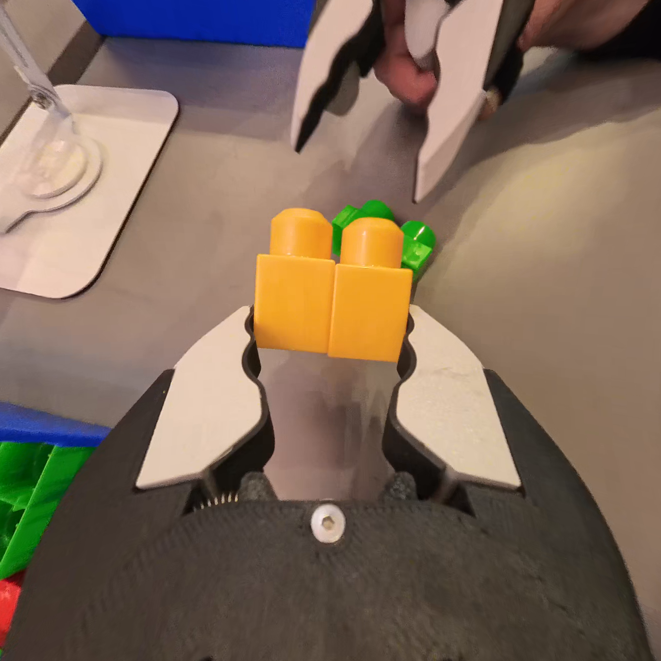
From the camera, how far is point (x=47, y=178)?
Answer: 24.3 centimeters.
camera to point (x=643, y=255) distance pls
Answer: 18.6 centimeters.
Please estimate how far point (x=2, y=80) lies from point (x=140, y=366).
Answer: 40.3 centimeters.
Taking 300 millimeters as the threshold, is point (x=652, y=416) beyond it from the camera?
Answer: No.
